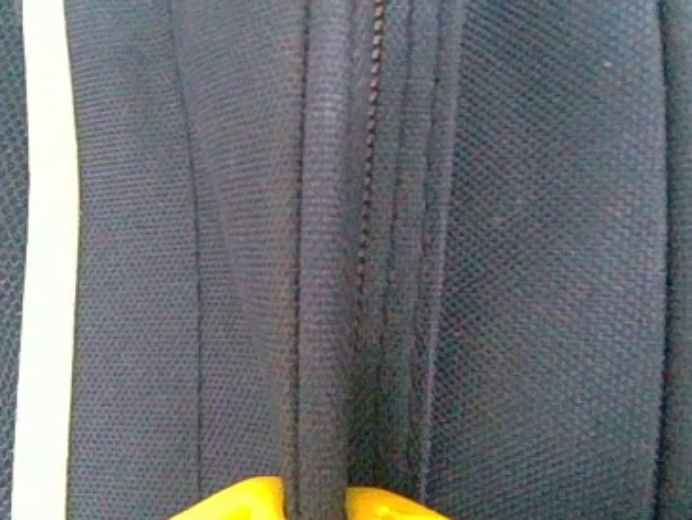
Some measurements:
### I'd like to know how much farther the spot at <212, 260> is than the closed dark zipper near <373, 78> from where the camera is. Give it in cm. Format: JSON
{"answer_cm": 3.0}

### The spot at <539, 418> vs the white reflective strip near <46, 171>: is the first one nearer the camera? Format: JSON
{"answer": true}

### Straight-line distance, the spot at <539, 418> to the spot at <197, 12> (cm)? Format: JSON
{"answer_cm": 6.8}

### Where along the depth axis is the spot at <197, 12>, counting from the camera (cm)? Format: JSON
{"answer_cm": 9.9}

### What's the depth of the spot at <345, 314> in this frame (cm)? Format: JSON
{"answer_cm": 7.8}

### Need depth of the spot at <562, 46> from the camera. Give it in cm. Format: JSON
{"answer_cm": 9.0}

